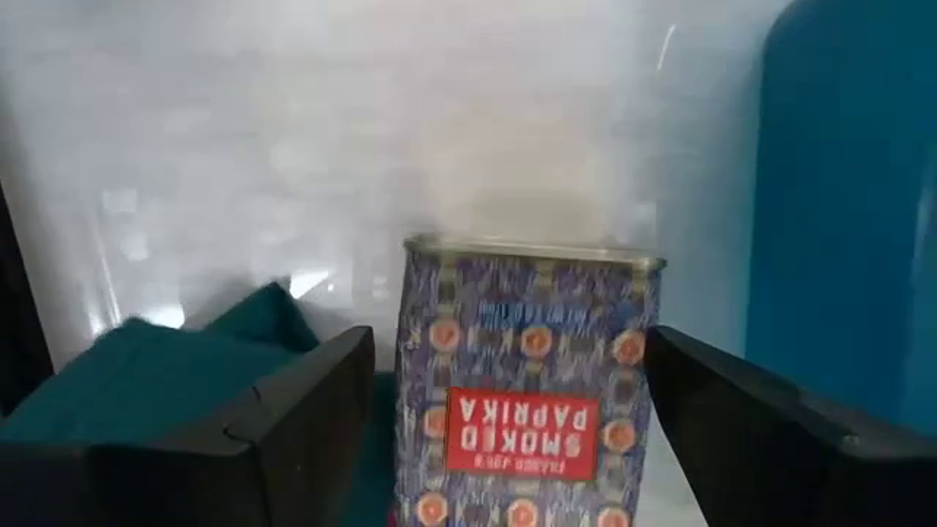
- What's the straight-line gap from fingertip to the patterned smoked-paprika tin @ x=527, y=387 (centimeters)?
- Approximately 0.9 centimeters
